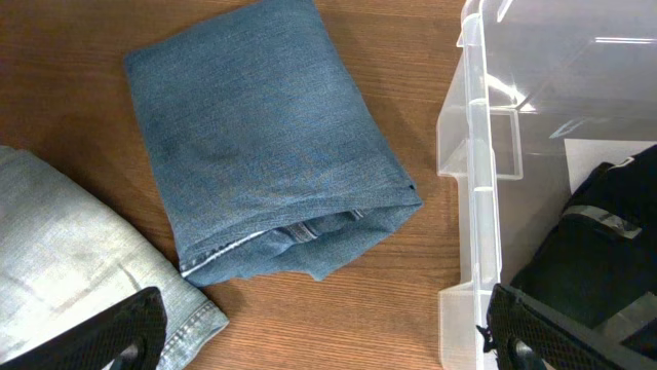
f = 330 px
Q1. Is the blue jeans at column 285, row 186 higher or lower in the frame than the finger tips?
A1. higher

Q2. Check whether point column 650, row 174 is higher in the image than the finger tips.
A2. yes

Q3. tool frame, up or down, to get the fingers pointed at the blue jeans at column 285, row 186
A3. down

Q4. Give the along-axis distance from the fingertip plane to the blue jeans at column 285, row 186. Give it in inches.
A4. 6 inches

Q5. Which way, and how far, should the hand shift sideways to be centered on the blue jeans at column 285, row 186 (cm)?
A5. left 3 centimetres

